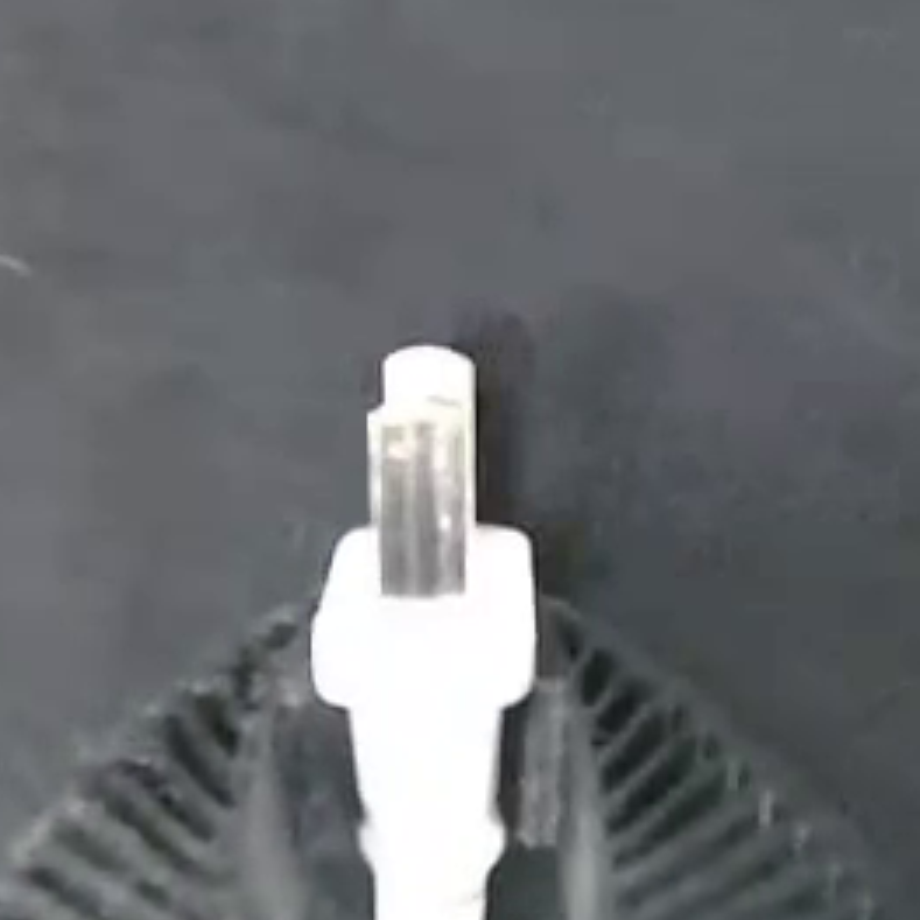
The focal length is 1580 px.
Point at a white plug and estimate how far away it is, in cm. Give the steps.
Pixel: (428, 620)
Endpoints: (334, 704), (512, 704)
Size in the image = 512 − 334 = 178 px
True size ≈ 1.2 cm
Depth = focal length × true size ÷ size in the image = 1580 × 1.2 ÷ 178 = 10.7 cm
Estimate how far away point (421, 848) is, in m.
0.114
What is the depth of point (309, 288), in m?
0.120
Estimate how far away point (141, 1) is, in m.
0.117
